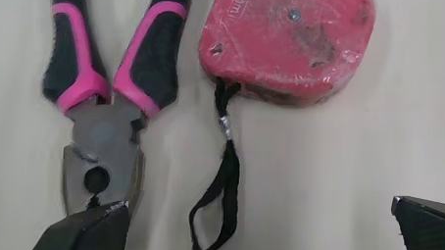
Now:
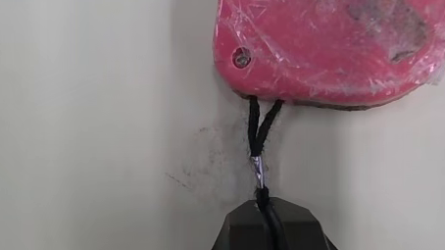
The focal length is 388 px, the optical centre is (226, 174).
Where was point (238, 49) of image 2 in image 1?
moved
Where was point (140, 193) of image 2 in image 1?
out of view
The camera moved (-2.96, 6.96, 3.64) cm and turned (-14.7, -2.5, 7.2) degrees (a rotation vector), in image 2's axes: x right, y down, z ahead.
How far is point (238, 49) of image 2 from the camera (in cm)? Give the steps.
Same point in image 1: it moved, so can't triangulate
Estimated depth ≈ 9.1 cm
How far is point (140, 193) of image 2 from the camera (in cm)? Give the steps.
Same point in image 1: out of view, so can't triangulate
Estimated depth ≈ 10.5 cm
